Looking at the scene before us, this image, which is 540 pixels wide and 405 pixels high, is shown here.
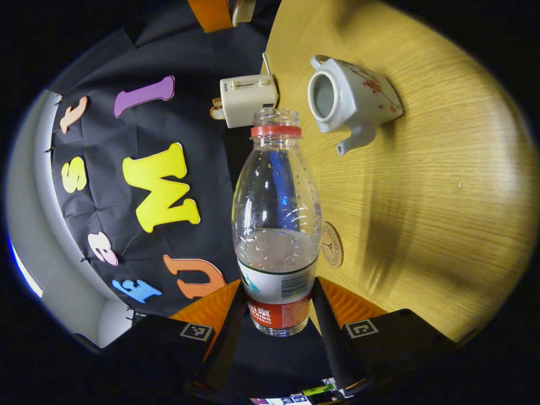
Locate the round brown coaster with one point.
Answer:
(331, 243)

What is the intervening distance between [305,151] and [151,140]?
0.65 m

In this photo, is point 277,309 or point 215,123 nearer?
point 277,309

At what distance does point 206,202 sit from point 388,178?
62.9cm

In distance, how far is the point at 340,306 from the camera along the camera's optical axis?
0.09 metres

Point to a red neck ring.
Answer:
(277, 131)

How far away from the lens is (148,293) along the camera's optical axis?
2.326 ft

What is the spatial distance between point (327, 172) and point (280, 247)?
22.8cm

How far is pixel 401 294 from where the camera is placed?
13.4cm

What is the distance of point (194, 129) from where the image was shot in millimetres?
615

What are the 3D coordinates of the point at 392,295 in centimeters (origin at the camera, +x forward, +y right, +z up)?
(14.8, 14.4, -12.4)

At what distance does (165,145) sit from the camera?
2.012ft

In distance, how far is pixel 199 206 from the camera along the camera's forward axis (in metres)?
0.66

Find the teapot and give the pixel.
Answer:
[350, 101]

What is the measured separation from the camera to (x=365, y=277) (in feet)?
0.69

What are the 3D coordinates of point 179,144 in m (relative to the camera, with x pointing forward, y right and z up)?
(0.620, -0.363, 0.264)

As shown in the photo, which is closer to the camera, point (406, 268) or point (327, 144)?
point (406, 268)

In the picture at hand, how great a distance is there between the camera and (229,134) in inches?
25.17

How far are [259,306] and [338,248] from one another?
213 mm

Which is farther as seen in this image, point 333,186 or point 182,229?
point 182,229
